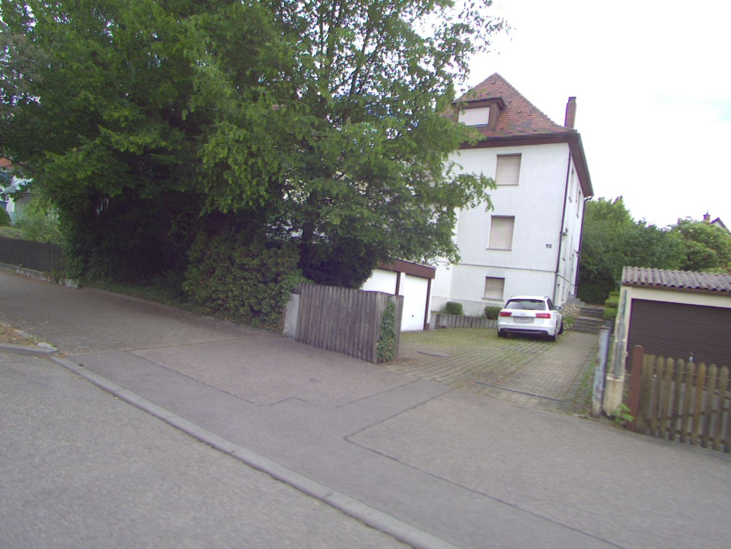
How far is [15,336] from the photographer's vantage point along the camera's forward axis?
6280mm

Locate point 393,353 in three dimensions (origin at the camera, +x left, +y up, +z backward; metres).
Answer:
(-0.51, -1.38, -8.19)

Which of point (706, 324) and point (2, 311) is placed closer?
point (2, 311)

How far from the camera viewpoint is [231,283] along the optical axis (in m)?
9.70

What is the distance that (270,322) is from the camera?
9204 millimetres

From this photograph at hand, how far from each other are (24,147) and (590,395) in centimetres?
1240

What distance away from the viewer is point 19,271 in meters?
15.3

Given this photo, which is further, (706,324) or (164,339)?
(706,324)

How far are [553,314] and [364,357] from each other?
905cm

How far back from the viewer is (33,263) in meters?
14.8

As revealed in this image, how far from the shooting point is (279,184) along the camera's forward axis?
8878 millimetres

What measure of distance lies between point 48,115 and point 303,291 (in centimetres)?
566

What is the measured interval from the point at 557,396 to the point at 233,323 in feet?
21.4

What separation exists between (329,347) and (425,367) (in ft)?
6.04

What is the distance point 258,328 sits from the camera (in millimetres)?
9322

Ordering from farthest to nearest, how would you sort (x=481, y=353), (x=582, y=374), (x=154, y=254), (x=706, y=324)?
(x=154, y=254)
(x=706, y=324)
(x=481, y=353)
(x=582, y=374)

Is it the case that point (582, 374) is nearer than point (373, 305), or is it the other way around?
point (373, 305)

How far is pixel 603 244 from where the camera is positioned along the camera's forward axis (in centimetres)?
3746

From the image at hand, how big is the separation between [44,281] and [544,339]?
16.2m

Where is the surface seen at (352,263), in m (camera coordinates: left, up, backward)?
(0.32, 0.27, -11.47)

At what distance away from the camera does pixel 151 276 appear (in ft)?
47.6

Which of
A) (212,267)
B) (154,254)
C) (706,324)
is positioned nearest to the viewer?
(212,267)

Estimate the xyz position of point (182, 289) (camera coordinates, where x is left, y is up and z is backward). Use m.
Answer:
(4.89, -0.38, -11.98)
